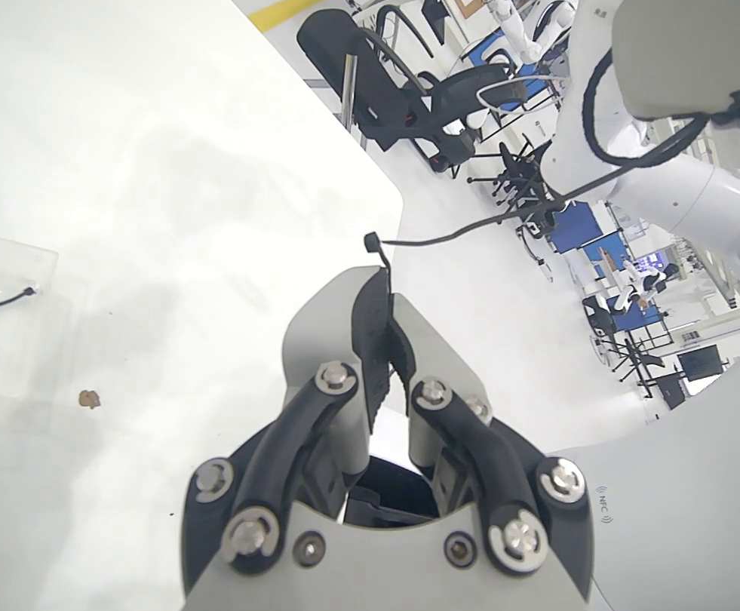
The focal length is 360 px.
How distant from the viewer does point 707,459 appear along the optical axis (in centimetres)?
30.0

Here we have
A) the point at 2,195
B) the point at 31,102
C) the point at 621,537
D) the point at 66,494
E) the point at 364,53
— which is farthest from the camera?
the point at 364,53

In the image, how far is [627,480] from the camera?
14.17 inches

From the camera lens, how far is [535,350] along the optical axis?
3.138 metres

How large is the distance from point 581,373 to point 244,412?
428.7cm

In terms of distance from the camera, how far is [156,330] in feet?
0.947

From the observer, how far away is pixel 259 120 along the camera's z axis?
1.555 ft

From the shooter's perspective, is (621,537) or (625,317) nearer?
(621,537)

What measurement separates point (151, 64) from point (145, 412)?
1.177 ft

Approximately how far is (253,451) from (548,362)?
3629 mm

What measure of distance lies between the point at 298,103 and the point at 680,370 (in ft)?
19.793

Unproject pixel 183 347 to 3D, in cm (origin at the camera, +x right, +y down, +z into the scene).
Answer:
(-15.3, 3.4, 29.9)

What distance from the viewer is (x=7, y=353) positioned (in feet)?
0.715

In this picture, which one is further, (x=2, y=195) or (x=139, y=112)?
(x=139, y=112)

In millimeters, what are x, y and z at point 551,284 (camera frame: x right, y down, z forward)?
(2177, -254, 4213)

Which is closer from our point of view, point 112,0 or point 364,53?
point 112,0

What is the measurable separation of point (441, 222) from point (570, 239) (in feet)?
8.949

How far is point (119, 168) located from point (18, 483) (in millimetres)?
247

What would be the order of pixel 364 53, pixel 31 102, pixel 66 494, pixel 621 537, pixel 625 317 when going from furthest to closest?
pixel 625 317 > pixel 364 53 > pixel 621 537 > pixel 31 102 > pixel 66 494

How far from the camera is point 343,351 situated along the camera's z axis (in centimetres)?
9.8

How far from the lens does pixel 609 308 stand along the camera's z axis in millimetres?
4769

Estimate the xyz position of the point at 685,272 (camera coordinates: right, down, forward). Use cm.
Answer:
(441.4, -45.1, 470.4)

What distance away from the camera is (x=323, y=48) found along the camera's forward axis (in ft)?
3.332
